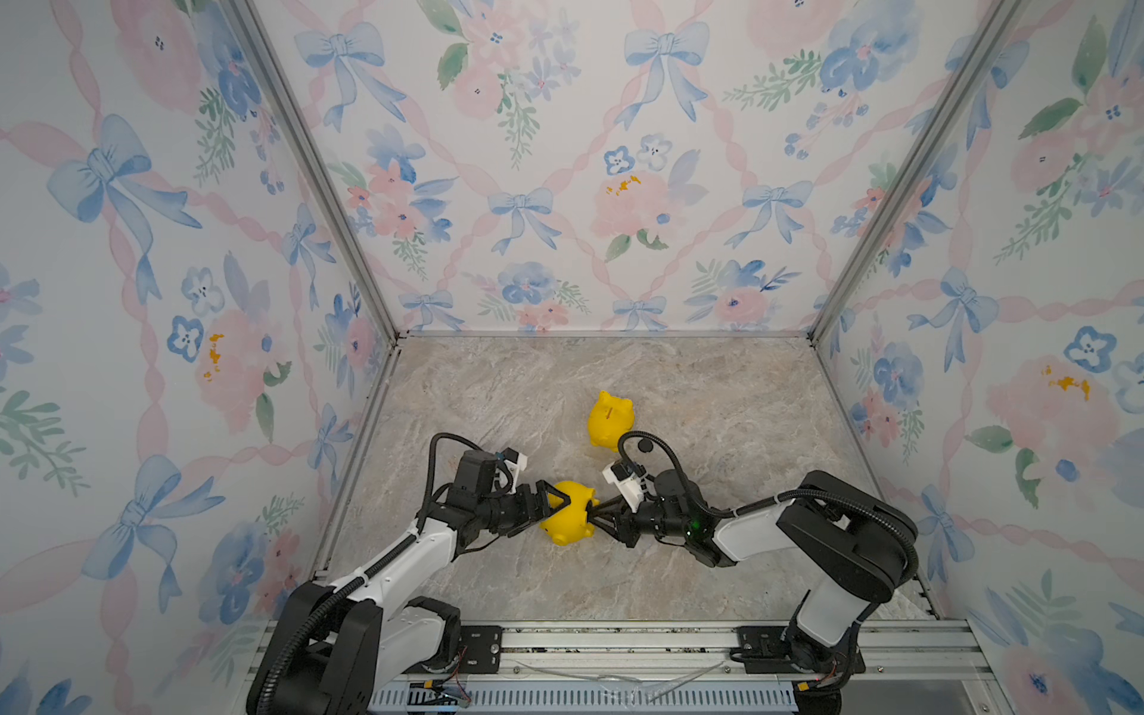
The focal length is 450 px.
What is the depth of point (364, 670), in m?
0.423
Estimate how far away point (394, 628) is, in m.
0.568
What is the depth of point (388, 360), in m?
1.235
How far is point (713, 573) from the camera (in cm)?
84.1
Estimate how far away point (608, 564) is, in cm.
85.5
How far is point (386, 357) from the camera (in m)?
1.247
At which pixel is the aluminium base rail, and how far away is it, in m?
(597, 659), 0.752 m
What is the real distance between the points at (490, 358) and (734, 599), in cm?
78.5
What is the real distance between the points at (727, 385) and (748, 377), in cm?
6.9
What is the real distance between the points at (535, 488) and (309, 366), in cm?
53.3
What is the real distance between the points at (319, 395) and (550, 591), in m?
0.614
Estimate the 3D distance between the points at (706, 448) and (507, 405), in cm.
47.8
